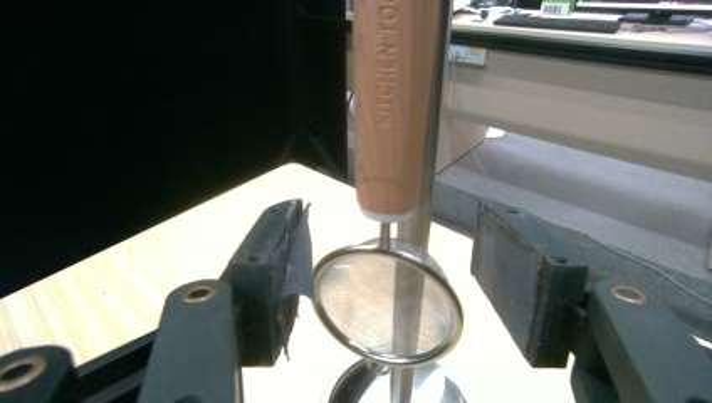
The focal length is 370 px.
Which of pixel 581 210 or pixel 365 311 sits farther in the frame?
pixel 581 210

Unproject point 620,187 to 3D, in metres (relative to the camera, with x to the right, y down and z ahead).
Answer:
(1.567, -0.082, 2.140)

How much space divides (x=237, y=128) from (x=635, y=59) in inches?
47.13

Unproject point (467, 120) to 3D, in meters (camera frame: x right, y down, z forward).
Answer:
(0.612, -0.442, 1.986)

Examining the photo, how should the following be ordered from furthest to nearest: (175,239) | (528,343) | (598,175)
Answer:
(598,175) → (175,239) → (528,343)

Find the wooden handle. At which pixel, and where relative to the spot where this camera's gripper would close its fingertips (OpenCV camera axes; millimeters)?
(395, 101), offset (2, -34, -12)

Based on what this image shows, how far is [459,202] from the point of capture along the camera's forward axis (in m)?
2.08

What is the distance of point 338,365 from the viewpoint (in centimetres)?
36.8

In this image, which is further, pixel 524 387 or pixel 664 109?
pixel 664 109

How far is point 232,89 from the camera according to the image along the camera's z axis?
3.941 feet

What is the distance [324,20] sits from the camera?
138.1 cm

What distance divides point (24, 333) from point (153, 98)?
0.77m

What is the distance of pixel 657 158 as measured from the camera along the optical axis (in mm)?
1527

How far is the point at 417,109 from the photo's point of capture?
0.10m

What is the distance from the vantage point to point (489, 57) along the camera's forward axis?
1.75m

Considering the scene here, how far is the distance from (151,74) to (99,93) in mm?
139

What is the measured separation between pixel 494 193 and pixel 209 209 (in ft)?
6.09

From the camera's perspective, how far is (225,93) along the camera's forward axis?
118.8 centimetres

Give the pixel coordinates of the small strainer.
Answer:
[387, 303]
